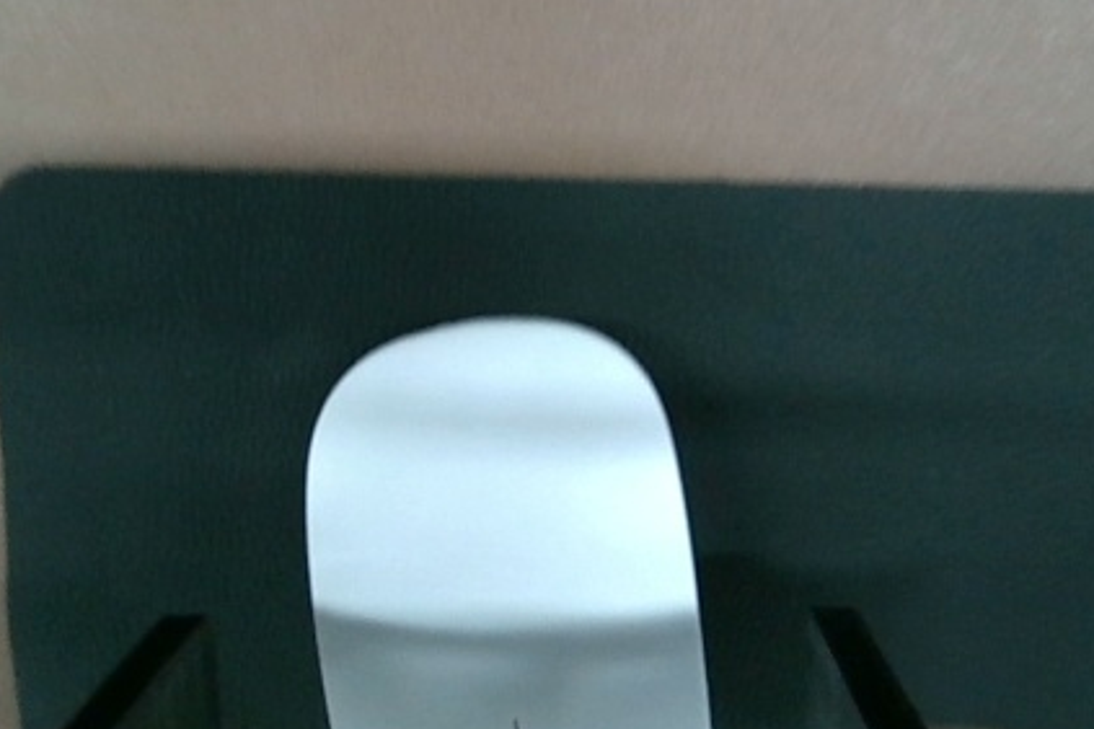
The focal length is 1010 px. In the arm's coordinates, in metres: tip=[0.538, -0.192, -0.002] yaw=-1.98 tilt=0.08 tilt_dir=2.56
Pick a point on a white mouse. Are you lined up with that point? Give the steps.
White mouse: pixel (505, 551)
Where the gripper would land: (516, 630)
Error right in the image ≈ 0.000 m
Error up in the image ≈ 0.016 m
Image right, in the arm's axes = (cos(yaw), sin(yaw)) = (cos(-1.98), sin(-1.98)) = (-0.398, -0.917)
Image up, in the arm's axes = (-sin(yaw), cos(yaw)) = (0.917, -0.398)
Move = error right × image right + error up × image up = 0.000 × (-0.398, -0.917) + 0.016 × (0.917, -0.398) = (0.015, -0.006) m
New position = tip + move = (0.538, -0.192) + (0.015, -0.006) = (0.553, -0.198) m
Distance to move = √(0.015² + (-0.006)²) = 0.016 m
Lined up (within 0.02 m)? 0.016 < 0.02, so yes
